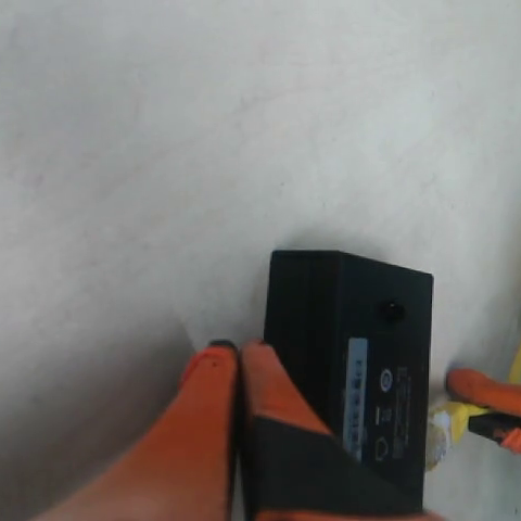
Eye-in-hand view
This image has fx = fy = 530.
In the wrist-mounted camera's picture, how far above or below the tool's aim does the black box at (347, 326) appear? Use m. Just the number. Positive means down.
Answer:
-0.004
Relative to the gripper, how far over to the left or right is the black box at (347, 326)? Use m. Just the number. Count right as positive.
Answer:
+0.026
How deep is the black box at (347, 326) relative to the fingertips, in the gripper's pointing direction? Use m. Just the number.
Answer:
0.017
